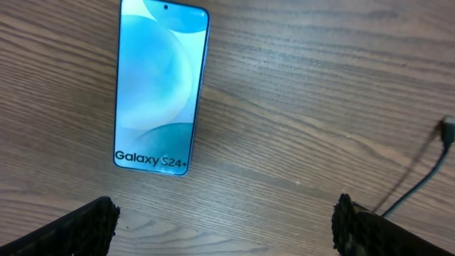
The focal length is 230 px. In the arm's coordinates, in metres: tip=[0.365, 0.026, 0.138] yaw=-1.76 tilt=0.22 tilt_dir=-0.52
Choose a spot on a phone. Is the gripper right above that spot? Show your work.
Phone: at (163, 27)
Spot straight below the gripper: (217, 127)
Error right in the image ≈ -0.045 m
Error up in the image ≈ 0.090 m
Image right, in the arm's axes = (cos(yaw), sin(yaw)) = (cos(-1.76), sin(-1.76)) = (-0.188, -0.982)
Image up, in the arm's axes = (-sin(yaw), cos(yaw)) = (0.982, -0.188)
Move = error right × image right + error up × image up = -0.045 × (-0.188, -0.982) + 0.090 × (0.982, -0.188) = (0.097, 0.027) m
Goal = tip + move = (0.365, 0.026) + (0.097, 0.027) = (0.462, 0.053) m
Distance to move = √(0.097² + 0.027²) = 0.101 m
Lined up (within 0.02 m)? 0.101 ≥ 0.02, so no
